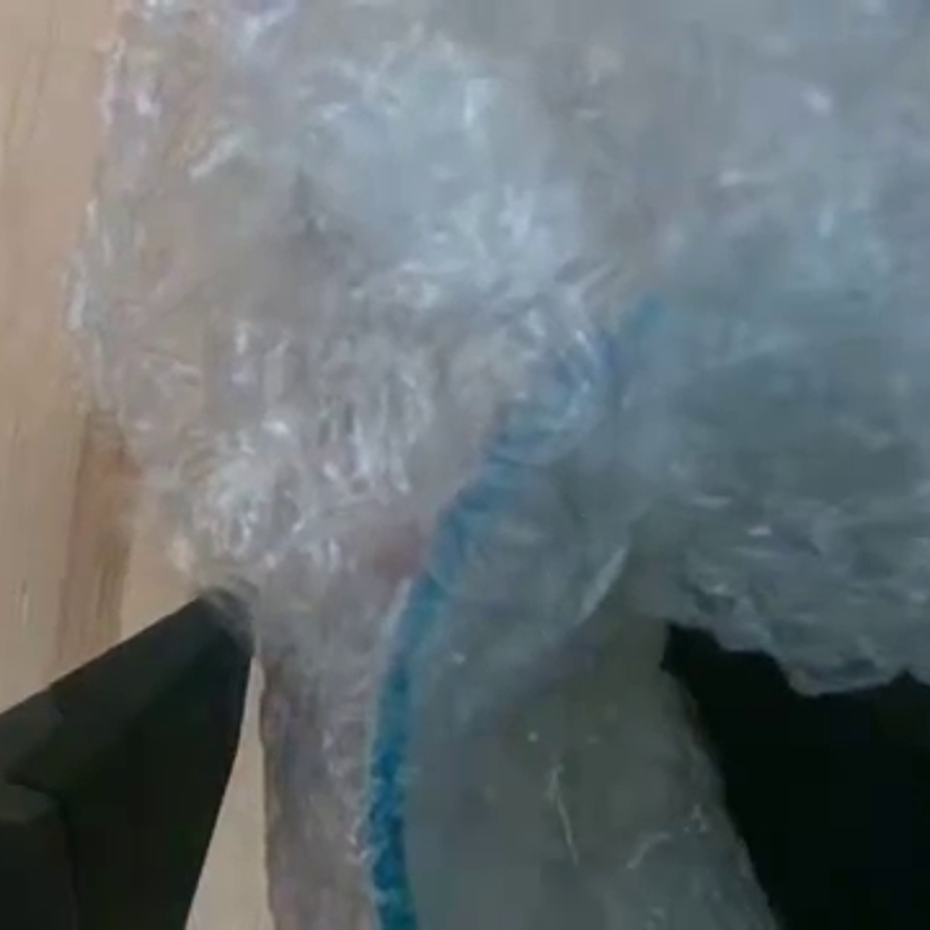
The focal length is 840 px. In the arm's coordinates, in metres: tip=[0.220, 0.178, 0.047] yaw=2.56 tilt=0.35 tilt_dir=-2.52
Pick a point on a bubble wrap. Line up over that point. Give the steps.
Bubble wrap: at (683, 362)
Where the gripper would land: (459, 611)
Gap right in the image ~ 0.026 m
Gap up in the image ~ 0.031 m
Image right, in the arm's axes = (cos(yaw), sin(yaw)) = (cos(2.56), sin(2.56)) = (-0.836, 0.549)
Image up, in the arm's axes = (-sin(yaw), cos(yaw)) = (-0.549, -0.836)
Move = gap right * image right + gap up * image up = 0.026 * (-0.836, 0.549) + 0.031 * (-0.549, -0.836) = (-0.039, -0.012) m
Goal = tip + move = (0.220, 0.178) + (-0.039, -0.012) = (0.181, 0.166) m
Distance to move = sqrt((-0.039)**2 + (-0.012)**2) = 0.041 m
Lined up already (within 0.02 m)? 0.041 >= 0.02, so no
